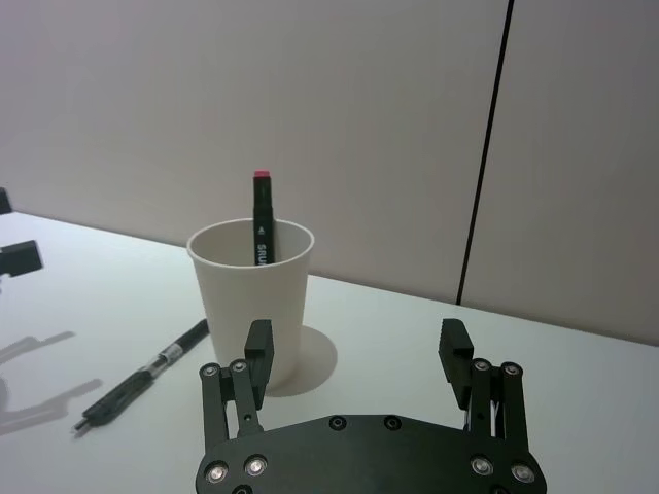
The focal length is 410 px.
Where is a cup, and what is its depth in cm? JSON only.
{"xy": [243, 292], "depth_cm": 25.6}
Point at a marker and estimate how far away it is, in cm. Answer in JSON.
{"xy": [264, 220], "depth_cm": 30.7}
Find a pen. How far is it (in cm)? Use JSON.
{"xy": [113, 403], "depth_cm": 28.0}
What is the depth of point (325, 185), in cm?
43.3
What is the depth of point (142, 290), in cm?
43.3
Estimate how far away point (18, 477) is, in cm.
23.8
